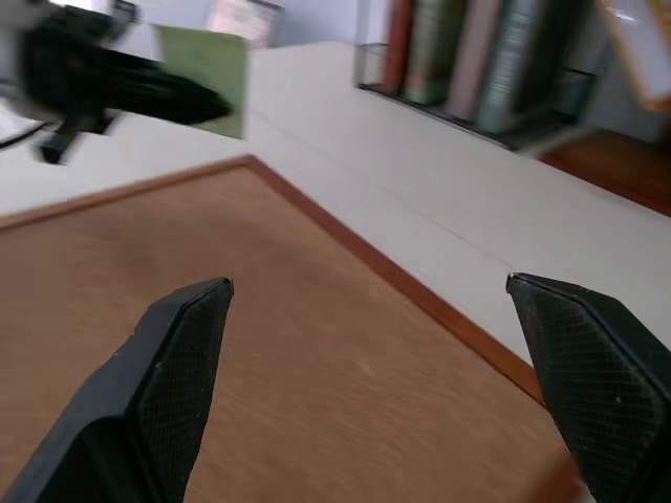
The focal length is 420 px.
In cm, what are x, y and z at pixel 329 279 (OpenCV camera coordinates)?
(0.0, 1.8, 29.1)

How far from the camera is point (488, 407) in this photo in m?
0.220

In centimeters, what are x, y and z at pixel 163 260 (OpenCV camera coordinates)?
(-11.9, 0.5, 29.3)

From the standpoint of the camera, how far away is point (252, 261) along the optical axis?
299 mm

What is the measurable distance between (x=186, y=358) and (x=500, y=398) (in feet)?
0.663

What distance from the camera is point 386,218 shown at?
35.8cm

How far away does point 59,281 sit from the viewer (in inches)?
10.68

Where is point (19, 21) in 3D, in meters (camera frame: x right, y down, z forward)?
(-0.165, -0.124, 0.217)

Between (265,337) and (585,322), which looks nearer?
(585,322)

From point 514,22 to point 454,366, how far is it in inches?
14.79

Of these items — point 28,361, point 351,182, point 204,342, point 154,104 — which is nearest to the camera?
point 204,342

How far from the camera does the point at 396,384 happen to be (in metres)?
0.228

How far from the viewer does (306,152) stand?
17.69 inches

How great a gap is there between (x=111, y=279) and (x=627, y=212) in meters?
0.451

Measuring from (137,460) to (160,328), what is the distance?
21 mm

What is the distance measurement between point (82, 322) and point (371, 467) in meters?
0.186

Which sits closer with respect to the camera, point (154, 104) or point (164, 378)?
point (164, 378)

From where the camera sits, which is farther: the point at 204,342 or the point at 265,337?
the point at 265,337

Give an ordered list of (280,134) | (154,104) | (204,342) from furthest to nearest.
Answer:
(280,134) > (154,104) > (204,342)

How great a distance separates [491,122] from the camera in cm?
48.1

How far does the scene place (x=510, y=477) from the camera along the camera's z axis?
191 mm

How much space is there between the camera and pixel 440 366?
0.783 ft

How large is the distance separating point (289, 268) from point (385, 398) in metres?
0.117
